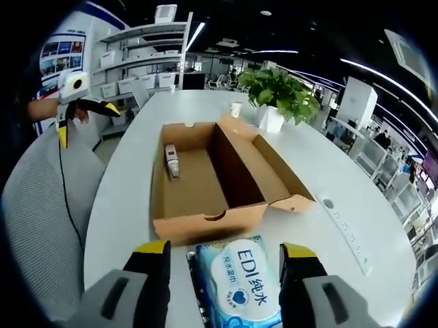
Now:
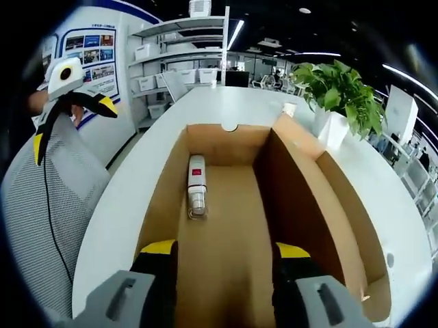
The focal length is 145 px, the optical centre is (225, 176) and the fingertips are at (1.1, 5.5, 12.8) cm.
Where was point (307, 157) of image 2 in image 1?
[245, 140]
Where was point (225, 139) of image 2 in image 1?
[187, 133]
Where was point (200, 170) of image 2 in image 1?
[173, 152]
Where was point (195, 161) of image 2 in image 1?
[169, 148]
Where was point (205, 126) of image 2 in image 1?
[175, 125]
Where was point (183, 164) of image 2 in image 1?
[162, 151]
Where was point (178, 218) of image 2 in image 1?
[163, 180]
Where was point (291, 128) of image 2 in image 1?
[231, 121]
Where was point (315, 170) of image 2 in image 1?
[250, 148]
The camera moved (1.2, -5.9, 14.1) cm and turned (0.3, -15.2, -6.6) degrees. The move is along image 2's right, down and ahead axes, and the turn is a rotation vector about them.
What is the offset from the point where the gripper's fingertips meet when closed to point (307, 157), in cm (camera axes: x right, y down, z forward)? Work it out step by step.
Same point in image 1: (245, 140)
Lens distortion: too large to triangulate
Depth by eye ≈ 26.6 cm
Right of the camera ≈ 17.2 cm
Down from the camera ≈ -4.0 cm
Offset = (right, down, depth) − fingertips = (17.2, -4.0, 26.6) − (1.1, 5.5, 12.8) = (16.1, -9.5, 13.8) cm
Between the fingers? no
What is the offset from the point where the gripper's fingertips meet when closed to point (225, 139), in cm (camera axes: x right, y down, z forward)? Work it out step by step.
Same point in image 1: (187, 133)
Lens distortion: small
With the camera's turn undone = (187, 133) rotated by (-0.3, 15.2, 6.6) degrees = (231, 133)
Parallax in x = 231 − 225 = 6 px, too small to triangulate
Depth by eye ≈ 25.3 cm
Right of the camera = (x − centre x) × depth ÷ focal length = (225 − 225) × 25.3 ÷ 145 = 0.0 cm
Down from the camera = (y − centre y) × depth ÷ focal length = (139 − 176) × 25.3 ÷ 145 = -6.5 cm
Offset = (right, down, depth) − fingertips = (0.0, -6.5, 25.3) − (1.1, 5.5, 12.8) = (-1.1, -12.0, 12.5) cm
Between the fingers? no
